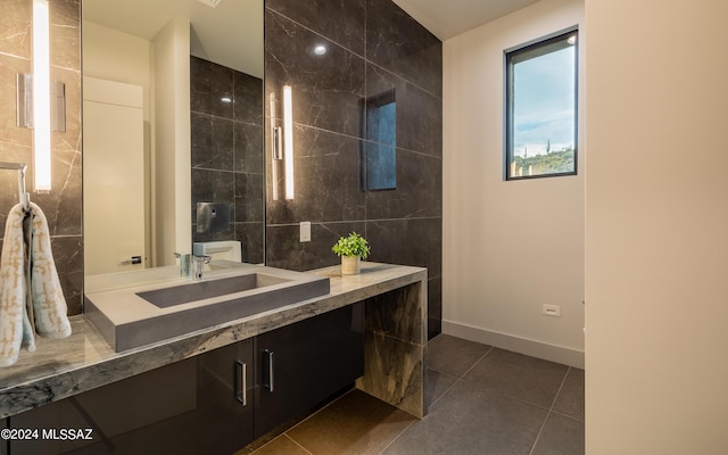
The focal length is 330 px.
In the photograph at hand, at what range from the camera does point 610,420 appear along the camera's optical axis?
1000 mm

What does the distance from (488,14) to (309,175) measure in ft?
7.10

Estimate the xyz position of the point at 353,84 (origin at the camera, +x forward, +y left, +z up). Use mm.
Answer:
(2270, 75, 995)

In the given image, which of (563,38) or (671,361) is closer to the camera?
(671,361)

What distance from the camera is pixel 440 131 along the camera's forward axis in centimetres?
319

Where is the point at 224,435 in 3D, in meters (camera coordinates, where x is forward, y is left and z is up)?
(1.11, 0.47, -0.71)

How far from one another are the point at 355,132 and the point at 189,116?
3.62ft

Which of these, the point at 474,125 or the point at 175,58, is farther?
the point at 474,125

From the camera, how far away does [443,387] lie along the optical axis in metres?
2.25

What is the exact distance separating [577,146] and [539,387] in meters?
1.79

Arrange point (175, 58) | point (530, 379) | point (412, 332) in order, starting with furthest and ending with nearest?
point (530, 379), point (412, 332), point (175, 58)

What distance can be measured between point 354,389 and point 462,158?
2198 mm

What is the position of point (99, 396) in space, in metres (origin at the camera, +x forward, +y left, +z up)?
(0.84, 0.68, -0.44)

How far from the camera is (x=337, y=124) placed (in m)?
2.16

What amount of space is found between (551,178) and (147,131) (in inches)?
105

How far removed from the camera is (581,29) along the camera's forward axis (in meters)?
2.44

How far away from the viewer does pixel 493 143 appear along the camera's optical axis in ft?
9.38

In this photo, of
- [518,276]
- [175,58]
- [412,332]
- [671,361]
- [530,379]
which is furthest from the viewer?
[518,276]

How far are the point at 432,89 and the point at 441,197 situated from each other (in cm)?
102

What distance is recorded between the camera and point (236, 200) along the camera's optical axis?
5.58 feet

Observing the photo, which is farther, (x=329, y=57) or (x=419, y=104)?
(x=419, y=104)

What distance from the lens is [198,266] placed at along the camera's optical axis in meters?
1.47

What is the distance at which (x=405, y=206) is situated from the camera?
2754mm
